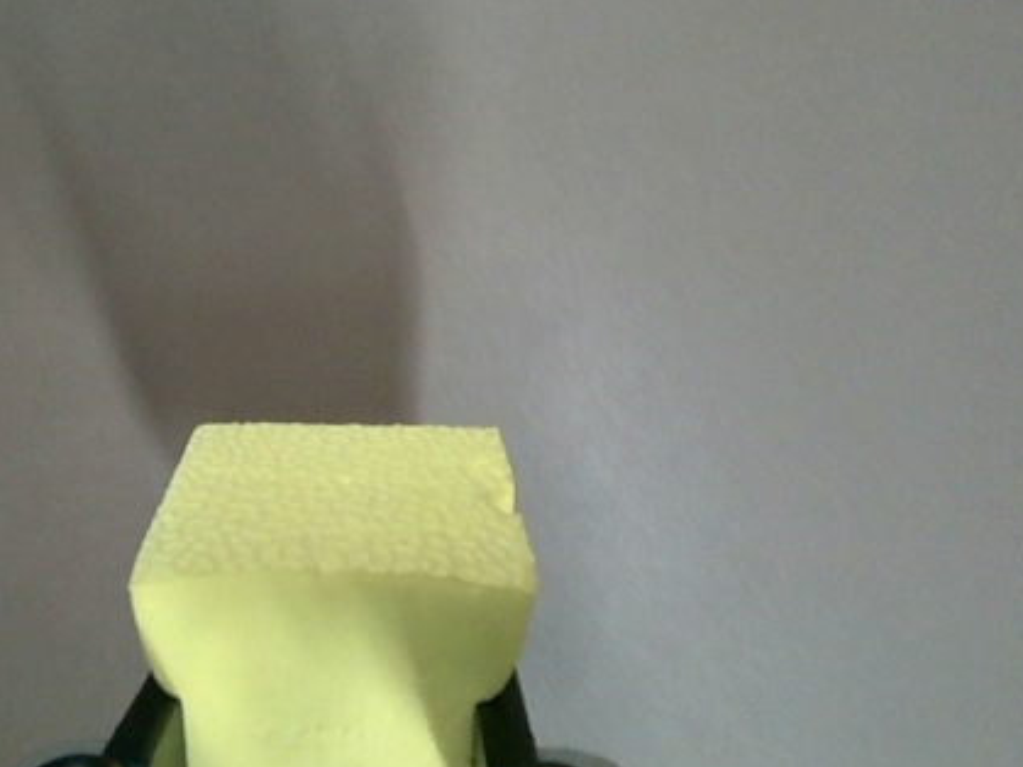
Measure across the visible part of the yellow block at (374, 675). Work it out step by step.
Real span ≈ 5.1 cm
Opposite edges: (158, 672), (507, 677)
Apparent span = √((507 − 158)² + (677 − 672)²) = 349 px
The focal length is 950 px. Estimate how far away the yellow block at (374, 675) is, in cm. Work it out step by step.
Distance from the camera = focal length × real span / apparent span = 950 × 5.1 / 349 = 13.9 cm
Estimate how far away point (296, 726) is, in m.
0.137
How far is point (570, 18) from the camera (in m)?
0.210
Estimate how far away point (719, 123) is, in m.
0.219
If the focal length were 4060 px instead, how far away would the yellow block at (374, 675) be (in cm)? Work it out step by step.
Distance from the camera = focal length × real span / apparent span = 4060 × 5.1 / 349 = 59.3 cm
